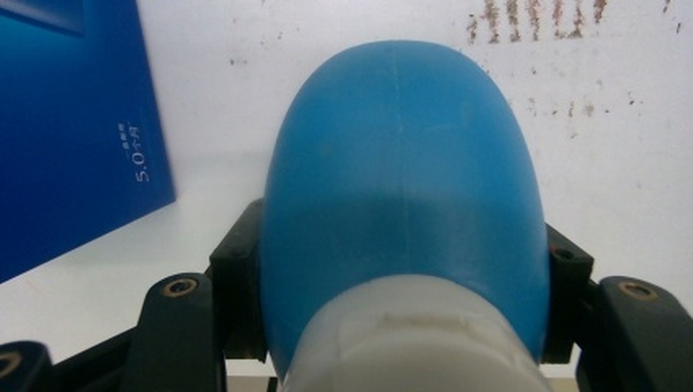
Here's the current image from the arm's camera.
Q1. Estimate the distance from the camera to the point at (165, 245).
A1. ~24.2 cm

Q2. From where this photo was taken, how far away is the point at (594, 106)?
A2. ~20.2 cm

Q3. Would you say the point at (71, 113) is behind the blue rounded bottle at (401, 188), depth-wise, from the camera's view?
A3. yes

